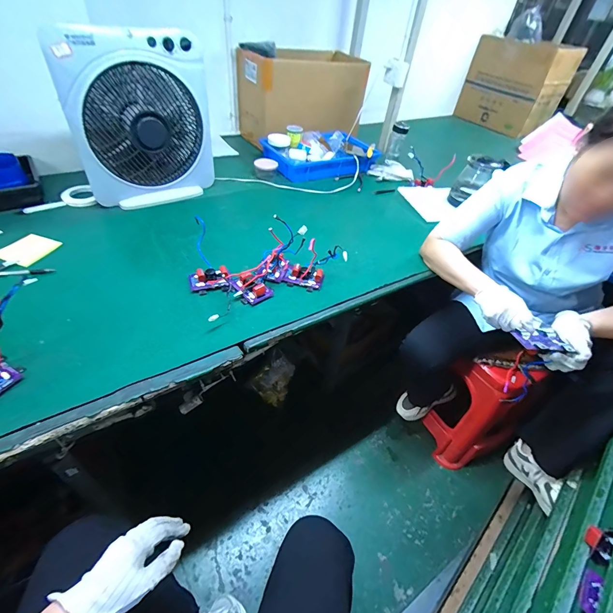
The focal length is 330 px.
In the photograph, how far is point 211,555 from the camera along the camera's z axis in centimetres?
100.2

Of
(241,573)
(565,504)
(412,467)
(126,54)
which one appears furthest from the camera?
(412,467)

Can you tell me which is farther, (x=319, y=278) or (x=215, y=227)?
(x=215, y=227)

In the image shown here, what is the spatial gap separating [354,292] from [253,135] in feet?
3.874

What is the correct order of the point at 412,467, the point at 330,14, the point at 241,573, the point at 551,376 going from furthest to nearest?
the point at 330,14, the point at 412,467, the point at 551,376, the point at 241,573

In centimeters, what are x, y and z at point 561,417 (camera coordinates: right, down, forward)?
(67.0, 29.3, 86.6)

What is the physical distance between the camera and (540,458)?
0.873 m

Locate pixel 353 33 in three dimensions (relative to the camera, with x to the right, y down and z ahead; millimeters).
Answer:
(235, -1364, 1643)

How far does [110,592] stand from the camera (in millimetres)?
388

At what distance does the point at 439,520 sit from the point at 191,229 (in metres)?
1.257

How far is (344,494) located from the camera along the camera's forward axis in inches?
46.18

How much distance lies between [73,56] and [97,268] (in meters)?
0.499

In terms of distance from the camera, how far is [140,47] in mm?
838

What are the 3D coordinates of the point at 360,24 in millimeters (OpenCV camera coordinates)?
(267, -1383, 1617)

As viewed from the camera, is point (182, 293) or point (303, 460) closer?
point (182, 293)

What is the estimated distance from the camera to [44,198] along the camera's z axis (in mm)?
1017

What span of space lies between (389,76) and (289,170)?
0.700m

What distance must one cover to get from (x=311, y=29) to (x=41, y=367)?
6.032ft

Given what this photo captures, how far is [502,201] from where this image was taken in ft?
2.663

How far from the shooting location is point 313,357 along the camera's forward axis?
1.400 meters

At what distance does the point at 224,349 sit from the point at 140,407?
0.180 m

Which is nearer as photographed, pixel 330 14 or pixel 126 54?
pixel 126 54

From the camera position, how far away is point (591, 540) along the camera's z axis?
575 mm
